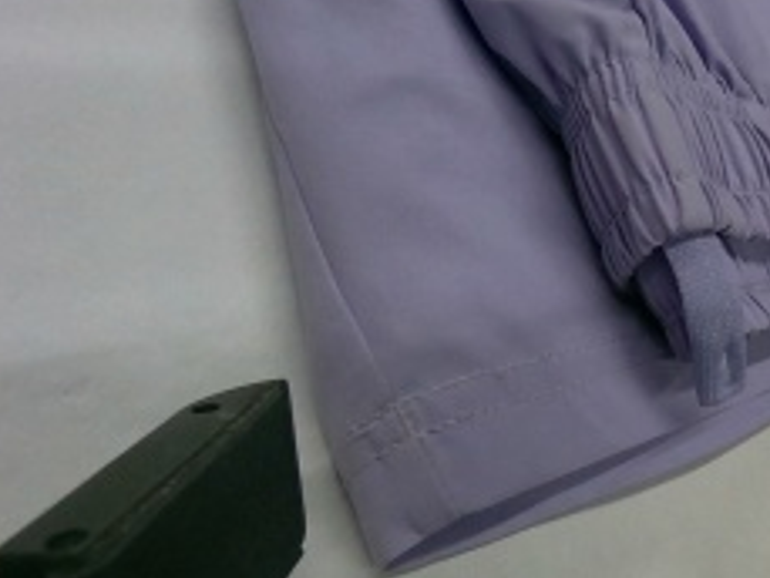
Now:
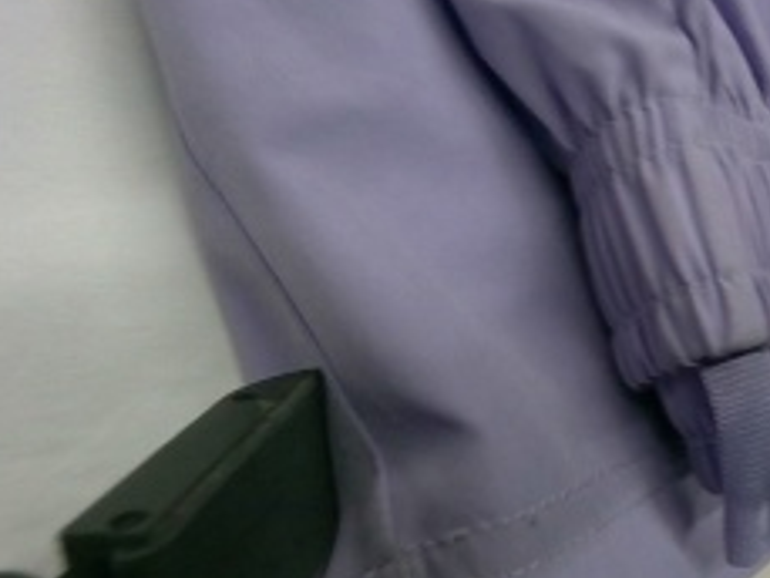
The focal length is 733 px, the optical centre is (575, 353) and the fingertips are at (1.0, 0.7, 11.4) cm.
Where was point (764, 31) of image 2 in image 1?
[704, 18]
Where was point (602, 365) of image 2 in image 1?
[595, 274]
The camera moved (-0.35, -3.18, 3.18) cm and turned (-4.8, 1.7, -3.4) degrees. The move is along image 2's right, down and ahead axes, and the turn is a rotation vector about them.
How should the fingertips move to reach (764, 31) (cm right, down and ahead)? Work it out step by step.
Match in image 1: (704, 18)
Lens distortion: small
Without the rotation = (704, 18) rotated by (4.8, -1.7, 3.4) degrees = (709, -49)
Shift in y = -49 - 31 = -80 px
Pixels from centre = -49 - 353 = -402 px
Depth = (focal length * move down - pixels from centre * move ahead) / shift = (733 * (-3.18) - (-402) * 3.18) / (-80) = (-2330.94 - (-1278.36)) / (-80) = -1052.58 / (-80) = 13.2 cm
Right of the camera = (x - centre x) * depth / focal length = (764 - 575) * 13.2 / 733 = 3.4 cm
Down from the camera = (y - centre y) * depth / focal length = (31 - 353) * 13.2 / 733 = -5.8 cm
From the fingertips = (right, down, depth) - fingertips = (3.4, -5.8, 13.2) - (1.0, 0.7, 11.4) = (2.4, -6.5, 1.8) cm
Would closing now pinch that exact spot? no
